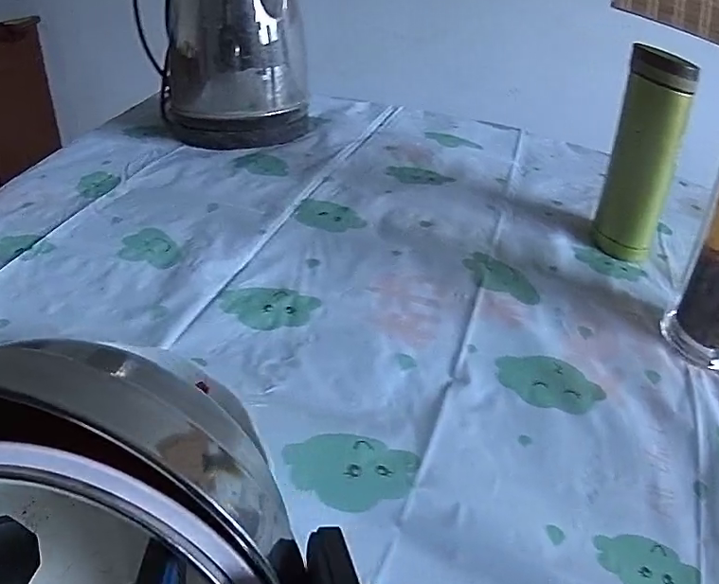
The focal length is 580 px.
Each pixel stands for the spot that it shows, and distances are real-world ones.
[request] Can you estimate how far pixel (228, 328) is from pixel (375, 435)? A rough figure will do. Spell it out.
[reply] twelve centimetres
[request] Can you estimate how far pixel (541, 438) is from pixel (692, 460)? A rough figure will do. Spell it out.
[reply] eleven centimetres
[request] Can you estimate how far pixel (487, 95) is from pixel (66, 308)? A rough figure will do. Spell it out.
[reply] one hundred sixty-three centimetres
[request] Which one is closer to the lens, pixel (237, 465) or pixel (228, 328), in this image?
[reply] pixel (237, 465)
